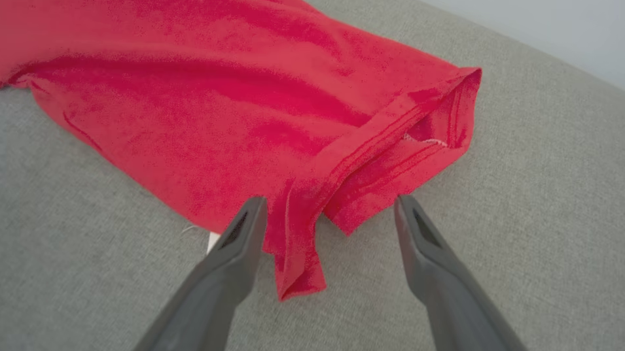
Operator: So is the point at [391, 98] further from the camera than 9.8 cm, would you say?
Robot: Yes.
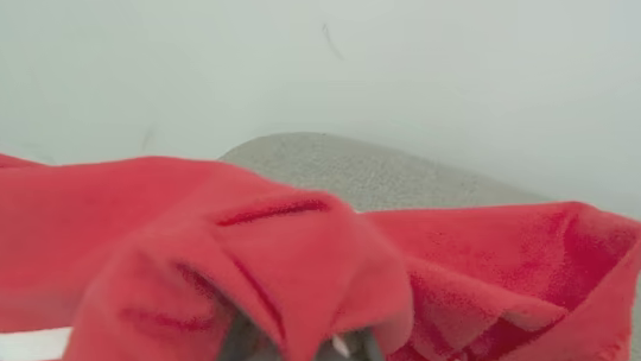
Operator: So is the point at [505, 32] further from the camera than 28 cm, would you say?
Robot: Yes.
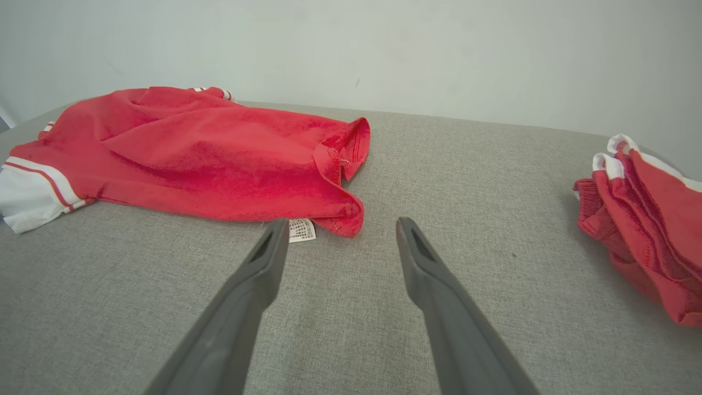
Operator: So is the point at [497, 202] further from the camera than 57 cm, would you say?
Robot: No.
